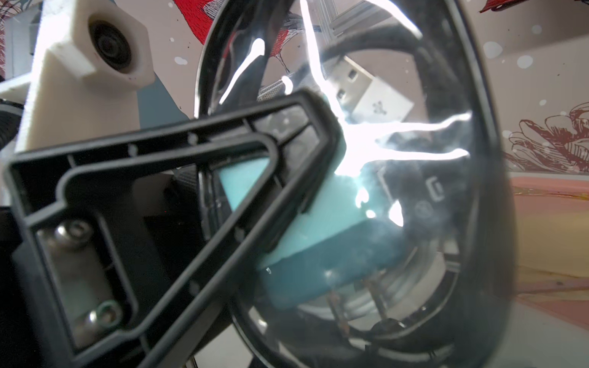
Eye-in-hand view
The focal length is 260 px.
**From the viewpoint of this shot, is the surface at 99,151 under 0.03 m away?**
no

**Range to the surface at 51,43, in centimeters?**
around 9.6 cm

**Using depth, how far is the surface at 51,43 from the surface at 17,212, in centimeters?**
around 6.6 cm

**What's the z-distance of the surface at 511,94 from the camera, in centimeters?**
around 51.7 cm

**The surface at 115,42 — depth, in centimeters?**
around 11.5 cm

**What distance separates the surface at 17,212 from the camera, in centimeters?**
around 6.3 cm

